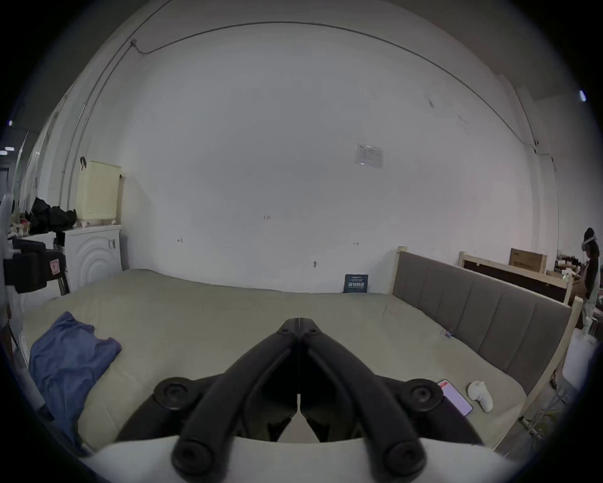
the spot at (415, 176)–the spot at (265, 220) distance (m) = 1.189
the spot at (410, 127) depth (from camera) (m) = 1.125
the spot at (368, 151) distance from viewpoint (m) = 1.126
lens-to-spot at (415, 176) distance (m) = 1.171
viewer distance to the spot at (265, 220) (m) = 1.124
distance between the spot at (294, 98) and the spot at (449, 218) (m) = 1.627
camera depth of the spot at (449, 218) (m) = 1.230
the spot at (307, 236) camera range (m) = 1.156
